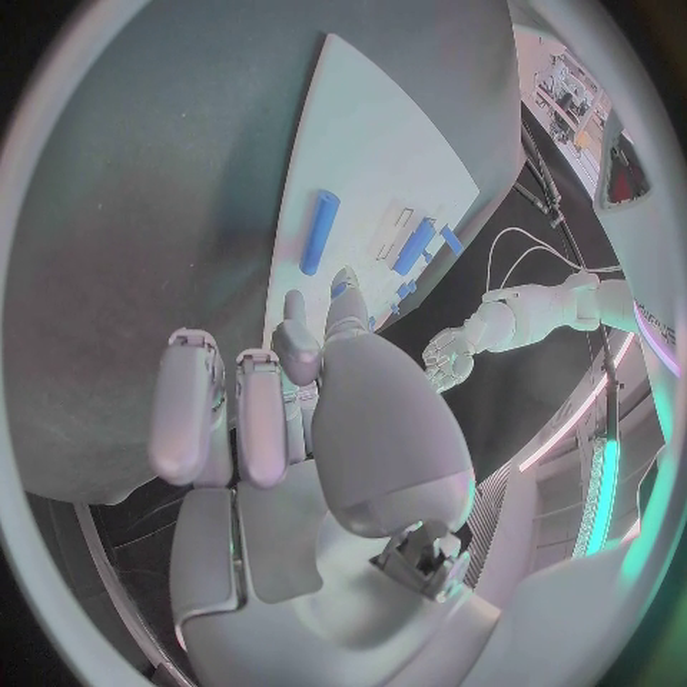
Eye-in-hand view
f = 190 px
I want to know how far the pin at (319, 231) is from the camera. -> 112 mm.
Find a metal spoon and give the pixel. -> Metal spoon not found.
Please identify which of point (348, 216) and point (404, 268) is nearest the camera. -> Point (348, 216).
